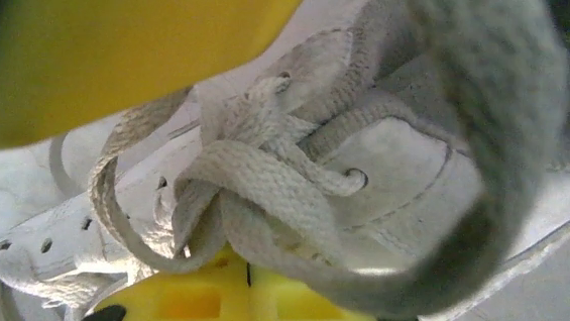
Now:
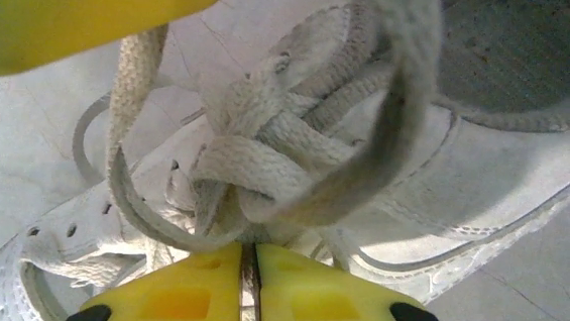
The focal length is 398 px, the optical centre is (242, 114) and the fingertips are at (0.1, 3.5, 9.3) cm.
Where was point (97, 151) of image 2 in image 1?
[77, 162]
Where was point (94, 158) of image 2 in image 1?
[72, 169]
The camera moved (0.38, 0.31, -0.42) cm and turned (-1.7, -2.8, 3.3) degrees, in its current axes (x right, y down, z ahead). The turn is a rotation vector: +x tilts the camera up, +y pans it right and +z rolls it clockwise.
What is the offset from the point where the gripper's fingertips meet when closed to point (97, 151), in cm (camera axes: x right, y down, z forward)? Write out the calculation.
Match in image 1: (77, 162)
Lens distortion: small
Without the rotation = (77, 162) rotated by (1.7, 2.8, -3.3) degrees = (102, 158)
Shift in y = 158 − 151 = 7 px, too small to triangulate
Depth by eye ≈ 20.2 cm
Right of the camera = (x − centre x) × depth ÷ focal length = (97 − 242) × 20.2 ÷ 398 = -7.4 cm
Down from the camera = (y − centre y) × depth ÷ focal length = (151 − 114) × 20.2 ÷ 398 = 1.9 cm
From the fingertips = (right, down, depth) − fingertips = (-7.4, 1.9, 20.2) − (0.1, 3.5, 9.3) = (-7.5, -1.6, 10.9) cm
Between the fingers? no
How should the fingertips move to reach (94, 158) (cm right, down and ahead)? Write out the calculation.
Match in image 1: (72, 169)
Lens distortion: small
Without the rotation = (72, 169) rotated by (1.7, 2.8, -3.3) degrees = (98, 165)
Shift in y = 165 − 158 = 7 px, too small to triangulate
Depth by eye ≈ 20.0 cm
Right of the camera = (x − centre x) × depth ÷ focal length = (94 − 242) × 20.0 ÷ 398 = -7.4 cm
Down from the camera = (y − centre y) × depth ÷ focal length = (158 − 114) × 20.0 ÷ 398 = 2.2 cm
From the fingertips = (right, down, depth) − fingertips = (-7.4, 2.2, 20.0) − (0.1, 3.5, 9.3) = (-7.5, -1.3, 10.7) cm
Between the fingers? no
